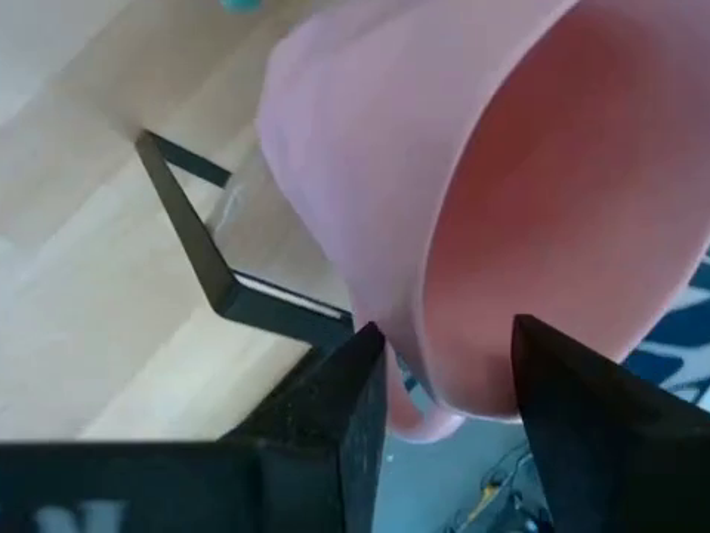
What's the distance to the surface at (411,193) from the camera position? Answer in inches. roughly 3.2 inches
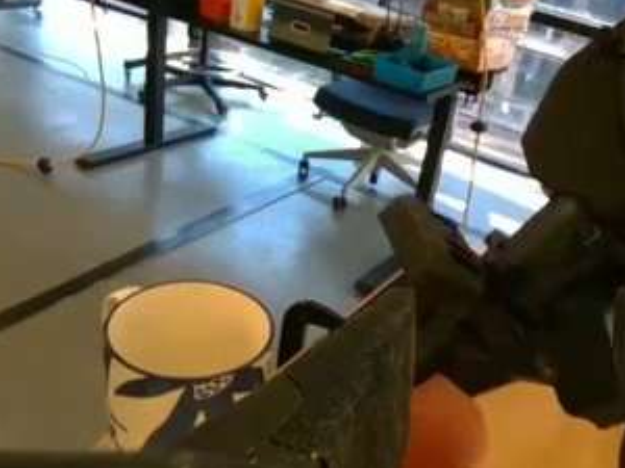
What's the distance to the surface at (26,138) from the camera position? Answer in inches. roughly 124.2 inches
